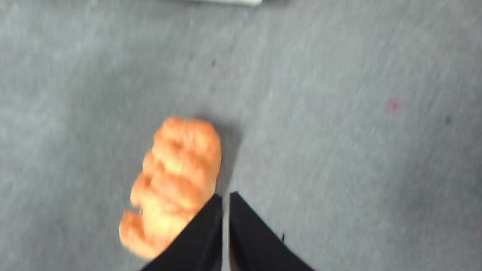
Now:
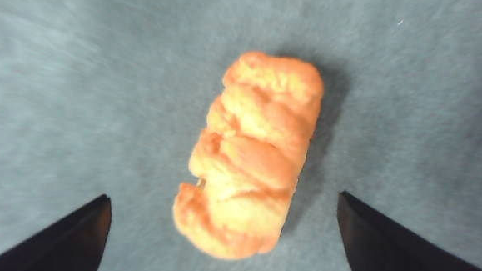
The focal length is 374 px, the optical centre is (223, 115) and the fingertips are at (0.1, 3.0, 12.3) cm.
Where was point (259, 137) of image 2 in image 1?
[176, 173]
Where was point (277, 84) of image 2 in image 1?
[187, 138]
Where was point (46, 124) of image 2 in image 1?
[23, 185]
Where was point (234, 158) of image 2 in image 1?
[159, 189]
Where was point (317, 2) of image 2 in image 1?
[219, 84]
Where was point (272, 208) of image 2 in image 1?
[185, 219]
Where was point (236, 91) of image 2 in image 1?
[161, 144]
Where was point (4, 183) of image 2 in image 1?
out of view
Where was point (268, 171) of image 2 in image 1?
[182, 195]
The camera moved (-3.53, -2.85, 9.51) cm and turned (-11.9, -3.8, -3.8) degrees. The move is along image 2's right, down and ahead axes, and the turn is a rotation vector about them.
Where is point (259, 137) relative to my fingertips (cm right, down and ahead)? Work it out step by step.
Match in image 1: (176, 173)
Lens distortion: small
Without the rotation = (176, 173) rotated by (11.9, 3.8, 3.8) degrees = (200, 92)
Parallax in x = 200 - 259 = -59 px
Pixels from centre = 200 - 223 = -23 px
Depth = (focal length * move right - pixels from centre * move ahead) / parallax = (374 * (-3.53) - (-23) * 9.51) / (-59) = (-1320.22 - (-218.73)) / (-59) = -1101.49 / (-59) = 18.7 cm
Right of the camera = (x - centre x) * depth / focal length = (259 - 223) * 18.7 / 374 = 1.8 cm
Down from the camera = (y - centre y) * depth / focal length = (137 - 115) * 18.7 / 374 = 1.1 cm
Offset = (right, down, depth) - fingertips = (1.8, 1.1, 18.7) - (0.1, 3.0, 12.3) = (1.7, -1.9, 6.4) cm
Would closing now pinch that exact spot? no
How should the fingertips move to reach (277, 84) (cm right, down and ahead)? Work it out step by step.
Match in image 1: (187, 138)
Lens distortion: small
Without the rotation = (187, 138) rotated by (11.9, 3.8, 3.8) degrees = (213, 58)
Parallax in x = 213 - 277 = -64 px
Pixels from centre = 213 - 223 = -10 px
Depth = (focal length * move right - pixels from centre * move ahead) / parallax = (374 * (-3.53) - (-10) * 9.51) / (-64) = (-1320.22 - (-95.1)) / (-64) = -1225.12 / (-64) = 19.1 cm
Right of the camera = (x - centre x) * depth / focal length = (277 - 223) * 19.1 / 374 = 2.8 cm
Down from the camera = (y - centre y) * depth / focal length = (84 - 115) * 19.1 / 374 = -1.6 cm
Offset = (right, down, depth) - fingertips = (2.8, -1.6, 19.1) - (0.1, 3.0, 12.3) = (2.7, -4.6, 6.8) cm
Would closing now pinch that exact spot? no
